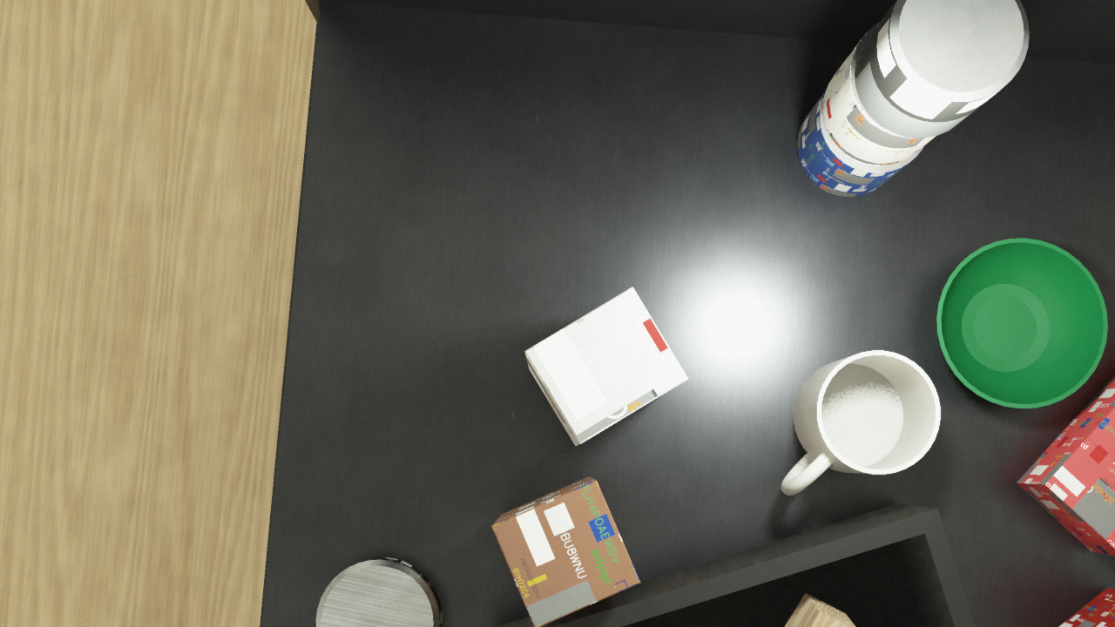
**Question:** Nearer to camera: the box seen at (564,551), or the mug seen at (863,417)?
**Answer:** The box.

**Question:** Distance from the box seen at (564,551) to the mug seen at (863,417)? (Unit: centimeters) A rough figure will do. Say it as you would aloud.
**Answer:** Thirty centimetres.

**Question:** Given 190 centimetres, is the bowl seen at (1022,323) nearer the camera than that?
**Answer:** Yep.

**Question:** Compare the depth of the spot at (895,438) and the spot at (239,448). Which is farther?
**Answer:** The spot at (239,448).

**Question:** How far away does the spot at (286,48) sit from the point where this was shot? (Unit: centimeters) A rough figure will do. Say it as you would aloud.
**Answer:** Two hundred thirteen centimetres.

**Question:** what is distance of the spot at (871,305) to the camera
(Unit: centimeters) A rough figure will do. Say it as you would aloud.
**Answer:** One hundred twenty centimetres.

